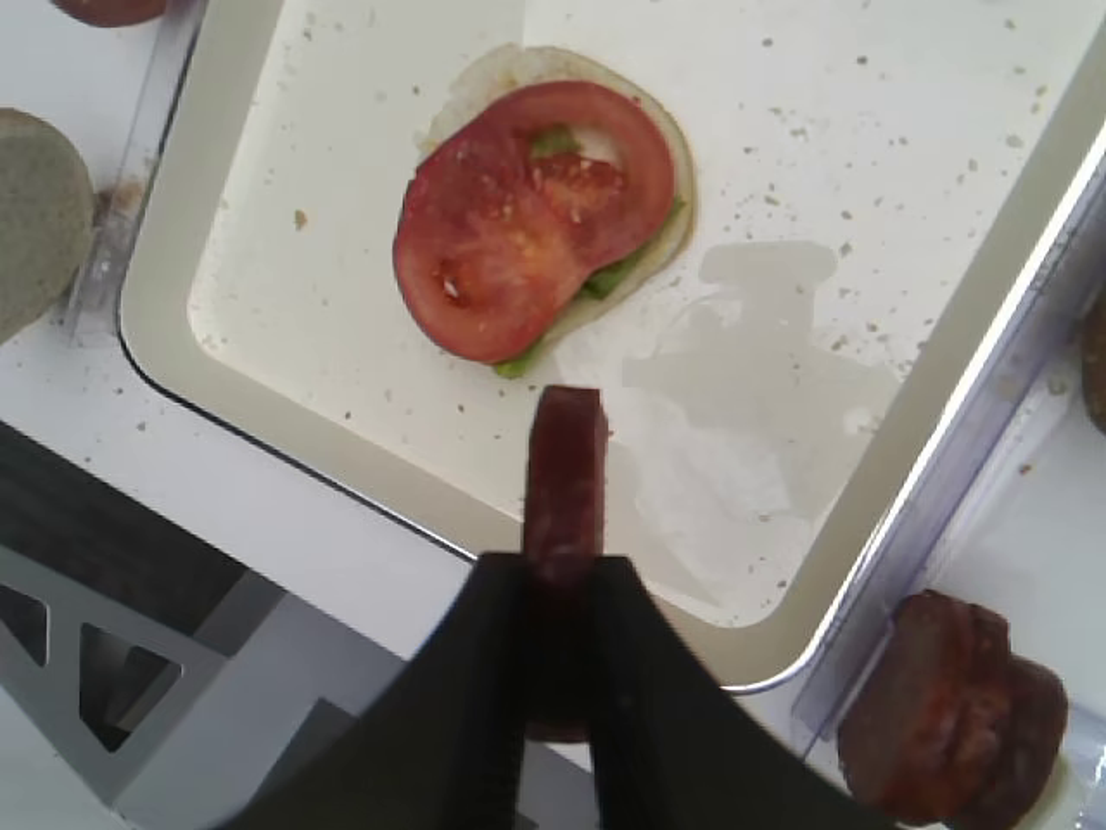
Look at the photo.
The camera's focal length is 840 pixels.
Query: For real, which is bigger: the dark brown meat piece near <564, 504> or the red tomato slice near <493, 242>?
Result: red tomato slice
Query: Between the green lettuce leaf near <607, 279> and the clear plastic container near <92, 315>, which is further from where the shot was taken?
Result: clear plastic container
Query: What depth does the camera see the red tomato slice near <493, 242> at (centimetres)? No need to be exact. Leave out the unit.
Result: 25
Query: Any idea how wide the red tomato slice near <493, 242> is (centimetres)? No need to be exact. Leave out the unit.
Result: 6
